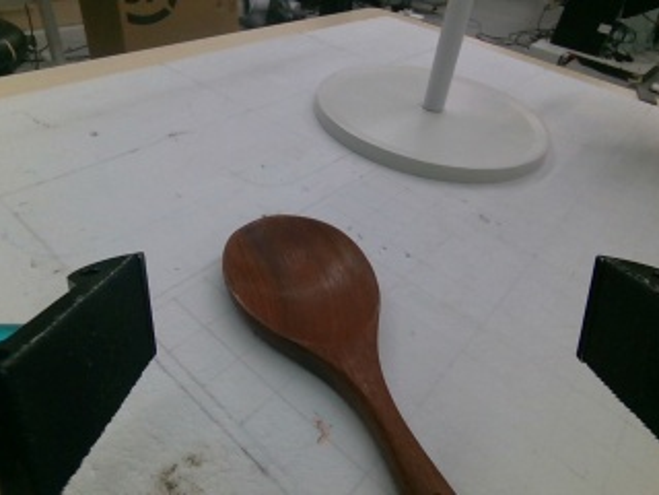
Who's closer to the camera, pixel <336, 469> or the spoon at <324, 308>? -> Pixel <336, 469> is closest.
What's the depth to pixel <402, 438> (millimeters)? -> The camera is 169mm from pixel <402, 438>.
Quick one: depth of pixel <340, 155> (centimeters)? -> Close to 34.5cm.
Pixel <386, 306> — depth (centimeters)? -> It's 23.2cm away.
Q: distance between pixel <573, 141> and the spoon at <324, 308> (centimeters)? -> I get 34.1cm.
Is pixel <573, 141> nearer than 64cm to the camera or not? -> yep
